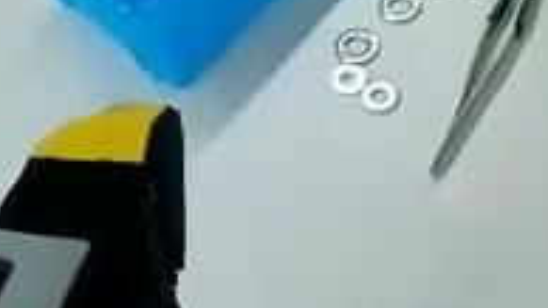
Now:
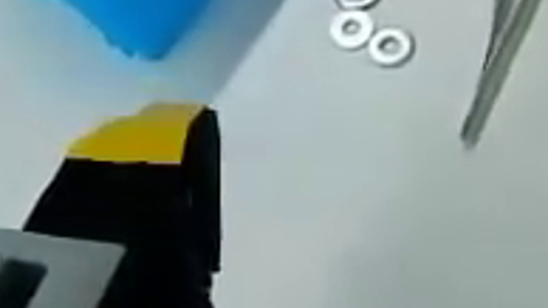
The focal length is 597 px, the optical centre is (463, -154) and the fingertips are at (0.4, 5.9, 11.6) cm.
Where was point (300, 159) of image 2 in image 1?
[294, 182]
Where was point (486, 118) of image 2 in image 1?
[453, 159]
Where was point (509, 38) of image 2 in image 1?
[479, 98]
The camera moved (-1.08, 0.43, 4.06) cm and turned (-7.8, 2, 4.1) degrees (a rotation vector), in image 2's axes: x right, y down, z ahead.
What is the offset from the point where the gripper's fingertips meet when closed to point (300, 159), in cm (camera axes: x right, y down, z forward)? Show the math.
Match in image 1: (294, 182)
Lens distortion: too large to triangulate
Estimated depth ≈ 16.1 cm
Right of the camera ≈ -5.0 cm
Down from the camera ≈ 9.7 cm
From the fingertips = (right, down, depth) − fingertips = (-5.0, 9.7, 16.1) − (0.4, 5.9, 11.6) = (-5.4, 3.8, 4.5) cm
Between the fingers? no
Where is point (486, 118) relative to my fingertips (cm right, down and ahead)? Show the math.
Match in image 1: (453, 159)
Lens distortion: too large to triangulate
Estimated depth ≈ 17.3 cm
Right of the camera ≈ 0.7 cm
Down from the camera ≈ 8.5 cm
From the fingertips = (right, down, depth) − fingertips = (0.7, 8.5, 17.3) − (0.4, 5.9, 11.6) = (0.3, 2.6, 5.7) cm
Between the fingers? no
